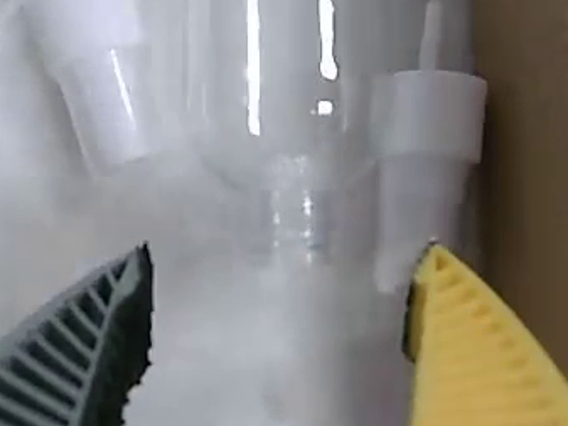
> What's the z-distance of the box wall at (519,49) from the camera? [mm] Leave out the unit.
152
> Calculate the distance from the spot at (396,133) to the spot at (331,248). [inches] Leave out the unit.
1.2
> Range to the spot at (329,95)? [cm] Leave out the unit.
17.7
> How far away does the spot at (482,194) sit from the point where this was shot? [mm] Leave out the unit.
170
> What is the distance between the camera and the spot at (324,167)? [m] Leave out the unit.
0.174
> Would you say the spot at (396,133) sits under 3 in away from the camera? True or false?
False.
